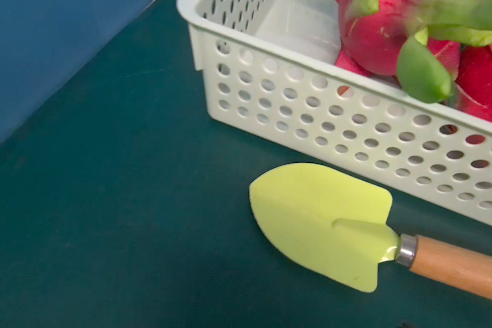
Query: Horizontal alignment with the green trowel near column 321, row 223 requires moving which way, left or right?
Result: right
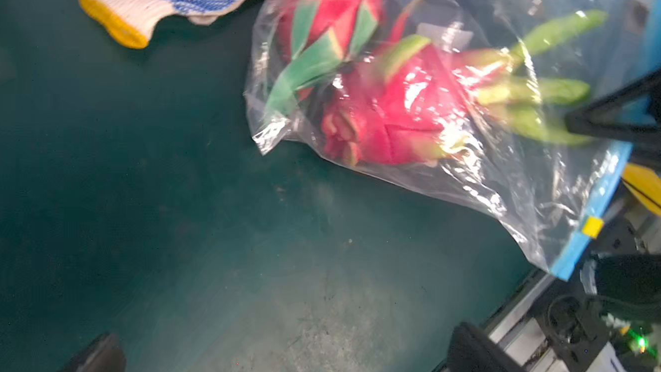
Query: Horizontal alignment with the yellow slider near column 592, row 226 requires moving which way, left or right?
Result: right
